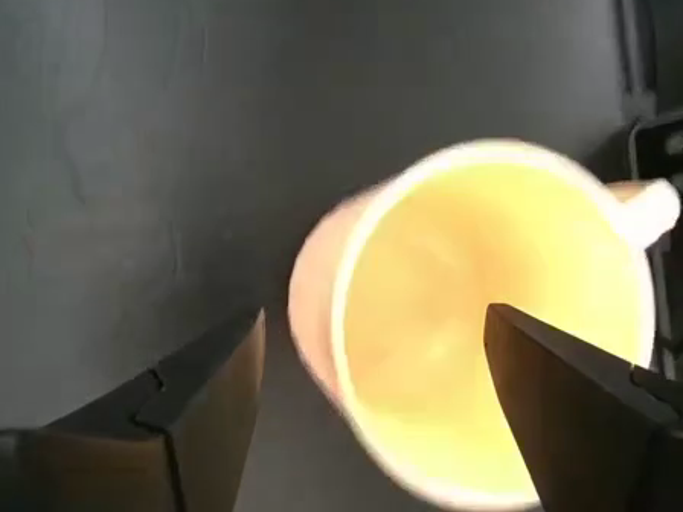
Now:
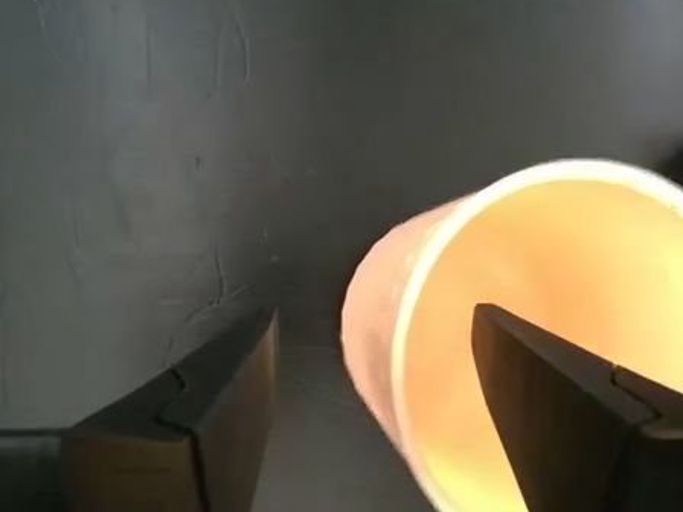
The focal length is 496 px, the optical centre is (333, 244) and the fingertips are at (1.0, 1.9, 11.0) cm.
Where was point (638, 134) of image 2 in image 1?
[565, 130]
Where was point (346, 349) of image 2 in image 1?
[293, 318]
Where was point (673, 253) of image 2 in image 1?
[581, 232]
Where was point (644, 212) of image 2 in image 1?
[558, 195]
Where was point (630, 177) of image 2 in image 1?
[546, 161]
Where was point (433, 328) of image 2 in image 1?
[373, 296]
